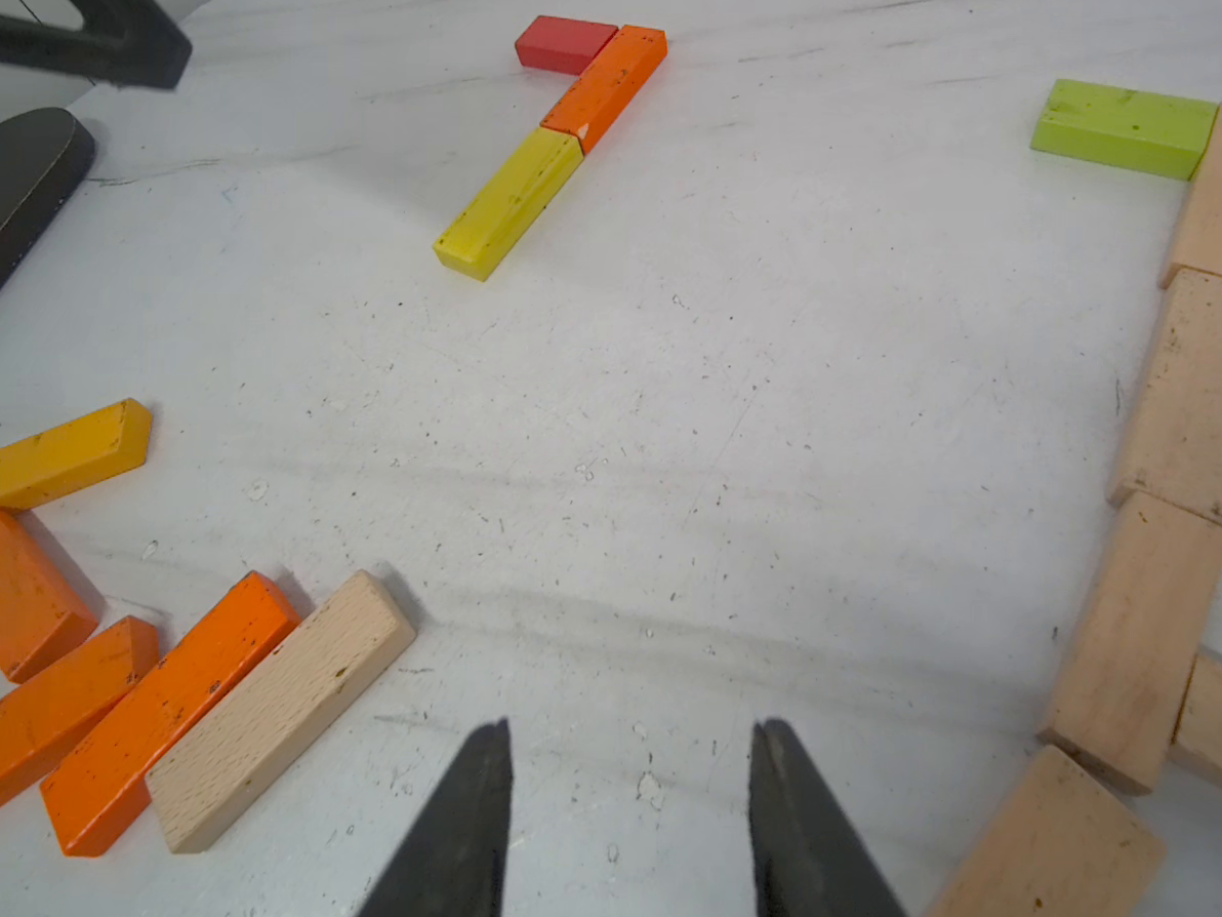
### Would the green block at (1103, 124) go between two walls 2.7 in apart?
Yes.

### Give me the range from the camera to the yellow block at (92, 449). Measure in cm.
31.1 cm.

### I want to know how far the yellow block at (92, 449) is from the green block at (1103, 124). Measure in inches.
18.0 in.

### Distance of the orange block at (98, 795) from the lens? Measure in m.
0.226 m.

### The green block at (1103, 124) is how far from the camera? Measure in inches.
11.3 in.

